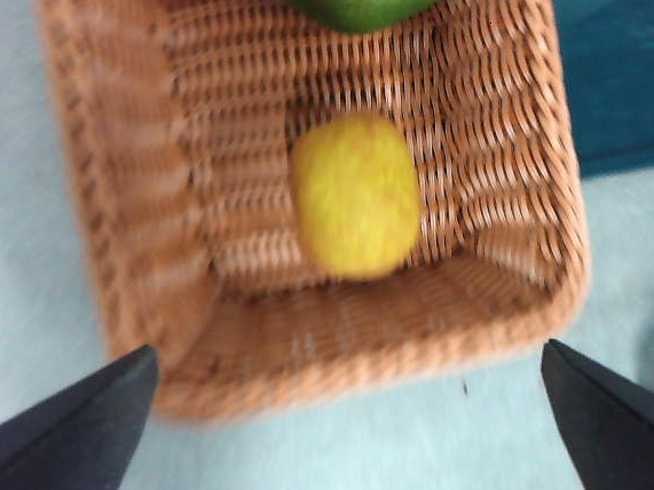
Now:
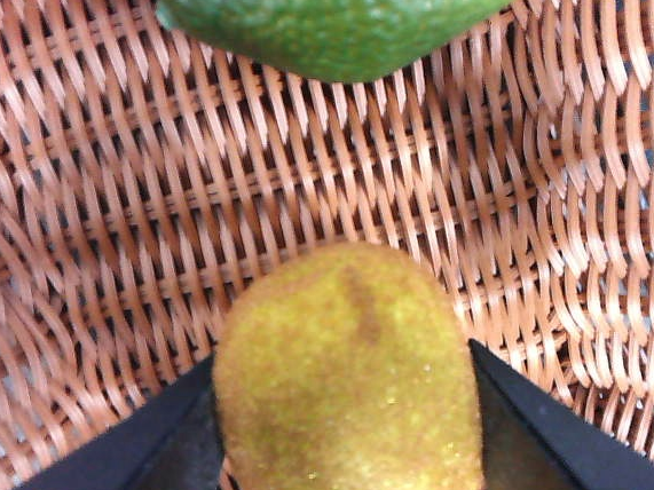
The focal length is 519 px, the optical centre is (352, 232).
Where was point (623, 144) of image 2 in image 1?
[481, 78]
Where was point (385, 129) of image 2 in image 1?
[369, 74]
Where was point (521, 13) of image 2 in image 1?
[438, 21]
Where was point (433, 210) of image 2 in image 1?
[391, 121]
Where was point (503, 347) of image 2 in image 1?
[424, 205]
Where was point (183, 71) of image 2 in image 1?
[269, 30]
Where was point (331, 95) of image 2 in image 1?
[343, 53]
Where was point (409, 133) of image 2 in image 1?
[381, 78]
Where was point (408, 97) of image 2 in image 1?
[382, 59]
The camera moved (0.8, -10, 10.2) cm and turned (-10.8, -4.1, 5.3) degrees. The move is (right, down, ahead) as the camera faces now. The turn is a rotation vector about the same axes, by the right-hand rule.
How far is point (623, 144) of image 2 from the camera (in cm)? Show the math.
Same point in image 1: (481, 78)
Lens distortion: small
Without the rotation = (481, 78) rotated by (10.8, 4.1, -5.3) degrees = (512, -56)
Parallax in y = -56 − 144 = -200 px
Pixels from centre = -56 − 232 = -288 px
Depth = (focal length × move down − pixels from centre × move ahead) / parallax = (519 × (-10) − (-288) × 10.2) / (-200) = (-5190 − (-2937.6)) / (-200) = -2252.4 / (-200) = 11.3 cm
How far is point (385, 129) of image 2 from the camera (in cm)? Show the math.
Same point in image 1: (369, 74)
Lens distortion: small
Without the rotation = (369, 74) rotated by (10.8, 4.1, -5.3) degrees = (389, -44)
Parallax in y = -44 − 129 = -173 px
Pixels from centre = -44 − 232 = -276 px
Depth = (focal length × move down − pixels from centre × move ahead) / parallax = (519 × (-10) − (-276) × 10.2) / (-173) = (-5190 − (-2815.2)) / (-173) = -2374.8 / (-173) = 13.7 cm
